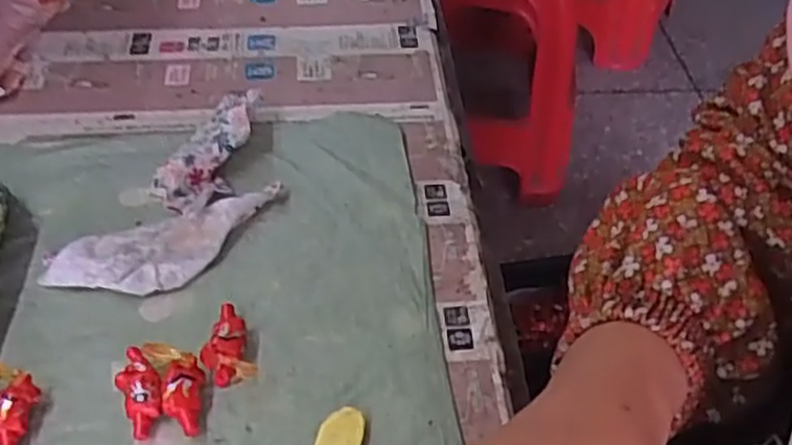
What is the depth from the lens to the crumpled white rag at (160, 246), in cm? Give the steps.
Edge pixels: (46, 261), (283, 194)
Real span across the line of sight ≈ 13.3 cm
Apparent span = √((283 − 46)² + (261 − 194)²) = 246 px
Focal length ≈ 790 px
Depth = focal length × real span ÷ apparent span = 790 × 13.3 ÷ 246 = 42.7 cm
